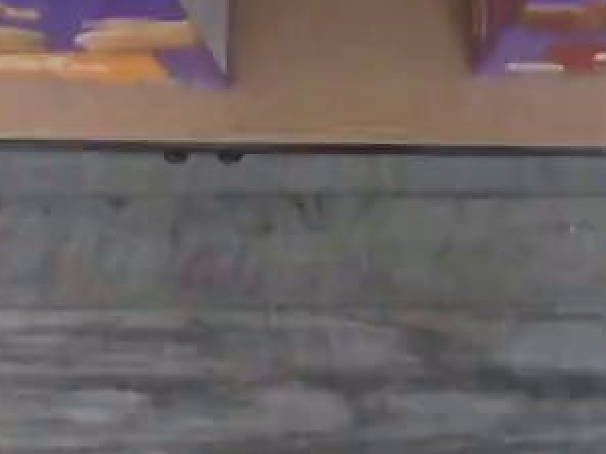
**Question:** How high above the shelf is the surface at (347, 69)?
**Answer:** about 0.000 m

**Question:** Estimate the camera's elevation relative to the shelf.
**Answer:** about 0.446 m

